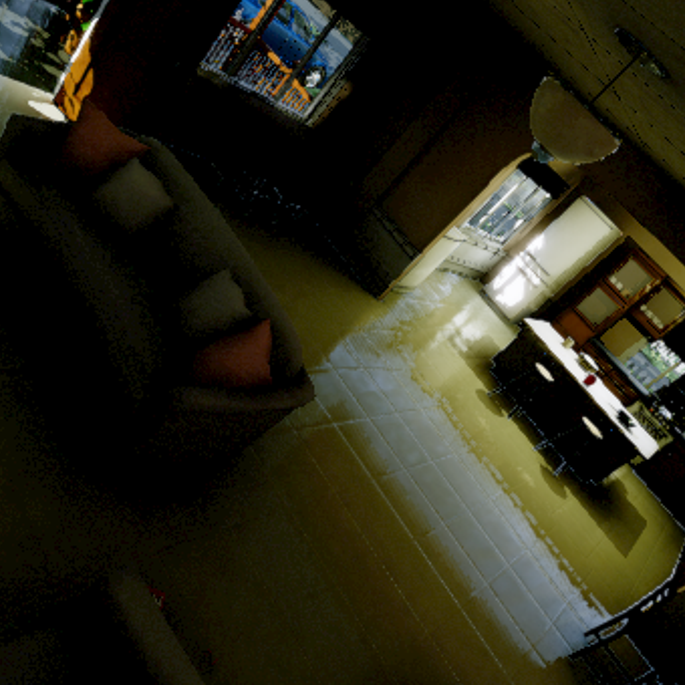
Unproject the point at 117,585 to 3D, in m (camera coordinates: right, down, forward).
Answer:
(-0.66, 0.71, 1.84)

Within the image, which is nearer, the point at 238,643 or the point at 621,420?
the point at 238,643

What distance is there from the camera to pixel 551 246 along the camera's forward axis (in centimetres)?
1046

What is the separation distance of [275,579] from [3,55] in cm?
471

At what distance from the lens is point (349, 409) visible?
5.02 m

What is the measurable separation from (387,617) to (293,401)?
1.47 m

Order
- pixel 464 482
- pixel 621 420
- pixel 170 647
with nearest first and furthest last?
pixel 170 647, pixel 464 482, pixel 621 420

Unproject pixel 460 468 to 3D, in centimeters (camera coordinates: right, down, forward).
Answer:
(103, 112, 567)

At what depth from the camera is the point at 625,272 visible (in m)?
10.5

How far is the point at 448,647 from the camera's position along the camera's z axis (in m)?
3.79

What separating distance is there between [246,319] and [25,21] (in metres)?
4.70

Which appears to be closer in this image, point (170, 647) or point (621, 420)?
point (170, 647)

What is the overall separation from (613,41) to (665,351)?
31.5m

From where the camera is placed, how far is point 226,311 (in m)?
3.14

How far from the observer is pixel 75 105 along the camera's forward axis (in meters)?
5.14

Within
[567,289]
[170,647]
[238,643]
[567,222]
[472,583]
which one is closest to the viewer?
[170,647]

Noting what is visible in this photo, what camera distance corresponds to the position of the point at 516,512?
5.83 meters

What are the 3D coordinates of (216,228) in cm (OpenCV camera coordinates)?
(-69, -61, 349)

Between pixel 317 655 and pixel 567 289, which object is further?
pixel 567 289

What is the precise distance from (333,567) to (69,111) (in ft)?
13.5

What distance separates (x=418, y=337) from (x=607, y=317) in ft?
13.9

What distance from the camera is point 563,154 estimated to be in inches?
116

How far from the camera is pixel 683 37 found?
7.27 feet
